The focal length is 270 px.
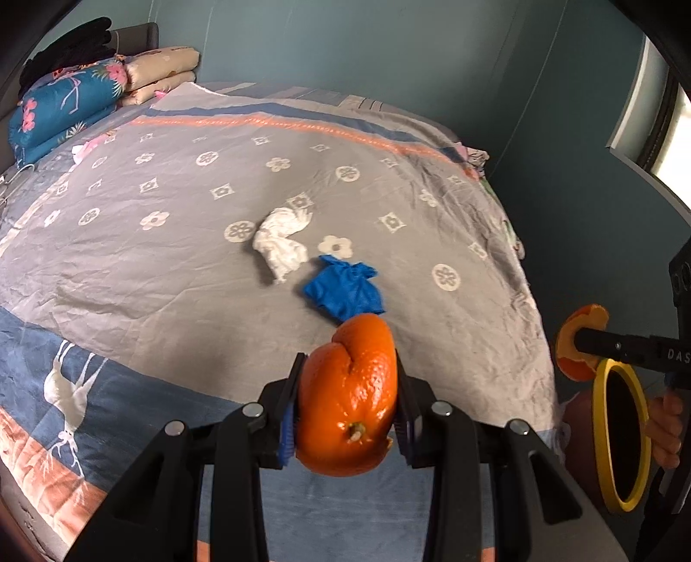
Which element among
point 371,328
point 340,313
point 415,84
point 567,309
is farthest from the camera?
point 415,84

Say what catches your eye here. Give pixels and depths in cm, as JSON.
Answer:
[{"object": "grey flowered cover", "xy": [151, 260], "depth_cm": 27.2}, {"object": "crumpled blue glove", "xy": [346, 294], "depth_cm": 27.4}, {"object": "crumpled white tissue", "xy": [281, 242], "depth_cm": 30.4}]

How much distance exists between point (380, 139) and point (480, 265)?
0.429m

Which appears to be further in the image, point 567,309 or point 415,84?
point 415,84

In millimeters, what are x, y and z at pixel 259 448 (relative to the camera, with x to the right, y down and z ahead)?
(-25, 45, 65)

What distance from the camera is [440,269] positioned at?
0.367m

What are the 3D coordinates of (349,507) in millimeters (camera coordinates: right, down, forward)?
(3, 170, 162)

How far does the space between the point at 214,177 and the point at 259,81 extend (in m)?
1.432

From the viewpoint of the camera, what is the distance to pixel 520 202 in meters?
1.053

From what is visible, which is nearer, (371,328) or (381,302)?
(371,328)

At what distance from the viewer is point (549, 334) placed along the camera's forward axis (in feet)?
2.307

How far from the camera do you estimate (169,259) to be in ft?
0.919

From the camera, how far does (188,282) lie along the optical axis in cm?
26.8

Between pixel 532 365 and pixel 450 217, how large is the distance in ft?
0.990

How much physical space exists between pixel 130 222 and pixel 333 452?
42.7 cm

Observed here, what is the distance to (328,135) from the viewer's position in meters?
0.557

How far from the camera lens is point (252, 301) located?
272 millimetres

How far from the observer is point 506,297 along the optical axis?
0.362m
